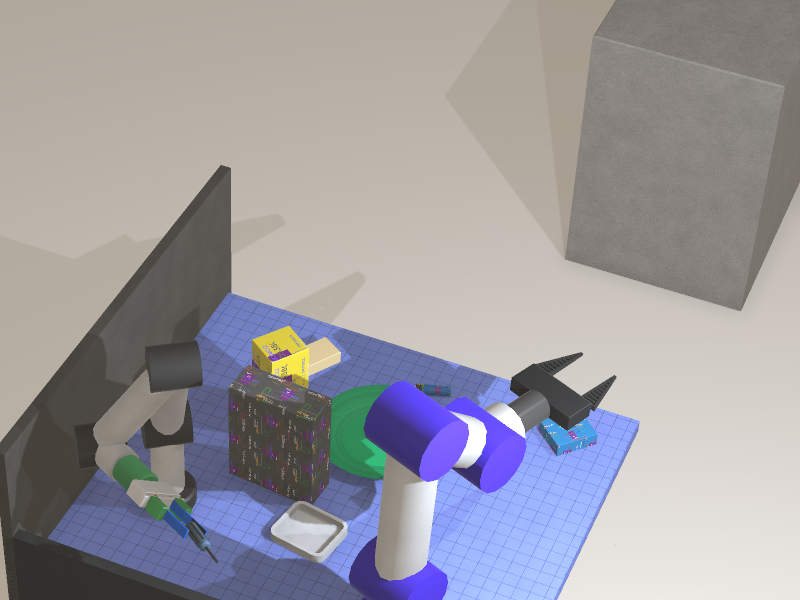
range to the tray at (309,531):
3.78 meters
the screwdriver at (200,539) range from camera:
3.43 meters
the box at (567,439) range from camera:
3.94 meters
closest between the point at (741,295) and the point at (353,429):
the point at (353,429)
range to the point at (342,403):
4.00 meters
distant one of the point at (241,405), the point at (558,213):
the point at (558,213)
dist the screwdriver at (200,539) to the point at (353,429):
0.60 meters
